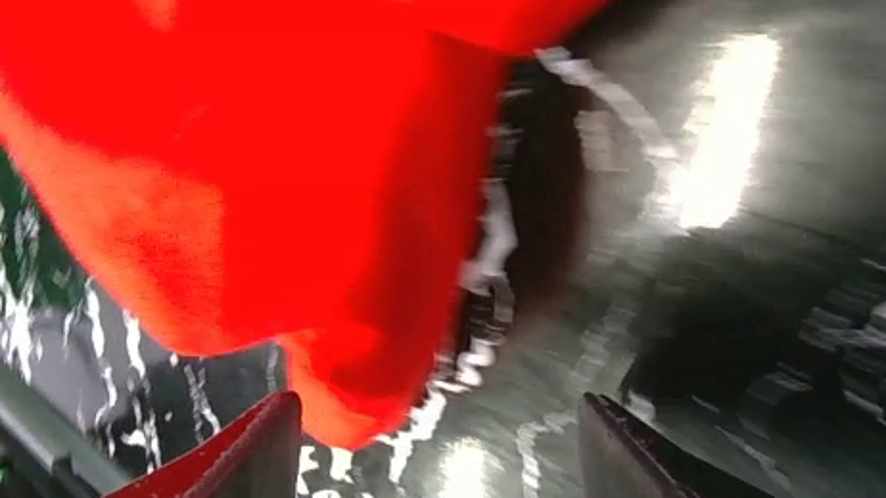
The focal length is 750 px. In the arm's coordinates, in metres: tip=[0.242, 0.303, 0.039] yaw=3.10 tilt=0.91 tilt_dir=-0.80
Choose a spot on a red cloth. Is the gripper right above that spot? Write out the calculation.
Red cloth: at (234, 52)
Spot straight below the gripper: (522, 373)
Offset right in the picture ~ -0.024 m
Offset up in the picture ~ 0.068 m
Picture right, in the arm's axes = (cos(yaw), sin(yaw)) = (cos(3.10), sin(3.10)) = (-0.999, 0.042)
Picture up, in the arm's axes = (-sin(yaw), cos(yaw)) = (-0.042, -0.999)
Move = offset right * picture right + offset up * picture up = -0.024 * (-0.999, 0.042) + 0.068 * (-0.042, -0.999) = (0.021, -0.069) m
Goal = tip + move = (0.242, 0.303) + (0.021, -0.069) = (0.263, 0.234) m
Distance to move = sqrt(0.021**2 + (-0.069)**2) = 0.072 m
Lined up (within 0.02 m)? 0.072 >= 0.02, so no
